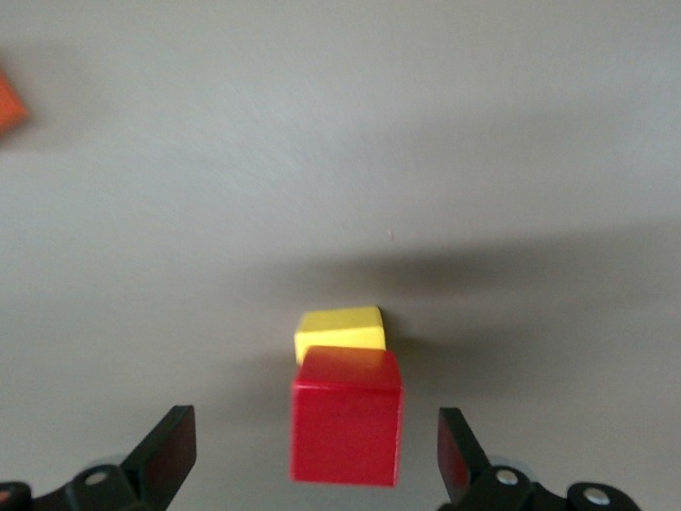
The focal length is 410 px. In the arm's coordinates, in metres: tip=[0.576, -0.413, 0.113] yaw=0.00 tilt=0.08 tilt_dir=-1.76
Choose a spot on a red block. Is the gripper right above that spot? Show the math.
Red block: at (348, 394)
Spot straight below the gripper: (322, 385)
Offset right in the image ≈ 0.012 m
Offset up in the image ≈ -0.003 m
Image right, in the arm's axes = (cos(yaw), sin(yaw)) = (cos(0.00), sin(0.00)) = (1.000, 0.000)
Image up, in the arm's axes = (-sin(yaw), cos(yaw)) = (0.000, 1.000)
Move = offset right × image right + offset up × image up = 0.012 × (1.000, 0.000) + (-0.003) × (0.000, 1.000) = (0.012, -0.003) m
Target = tip + move = (0.576, -0.413) + (0.012, -0.003) = (0.588, -0.416) m
Length of the move = √(0.012² + (-0.003)²) = 0.012 m
Lined up (within 0.02 m)? 0.012 < 0.02, so yes
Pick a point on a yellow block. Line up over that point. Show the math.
Yellow block: at (355, 327)
Spot straight below the gripper: (322, 385)
Offset right in the image ≈ 0.016 m
Offset up in the image ≈ 0.010 m
Image right, in the arm's axes = (cos(yaw), sin(yaw)) = (cos(0.00), sin(0.00)) = (1.000, 0.000)
Image up, in the arm's axes = (-sin(yaw), cos(yaw)) = (0.000, 1.000)
Move = offset right × image right + offset up × image up = 0.016 × (1.000, 0.000) + 0.010 × (0.000, 1.000) = (0.016, 0.010) m
Target = tip + move = (0.576, -0.413) + (0.016, 0.010) = (0.592, -0.403) m
Length of the move = √(0.016² + 0.010²) = 0.019 m
Lined up before the move (within 0.02 m)? 0.019 < 0.02, so yes
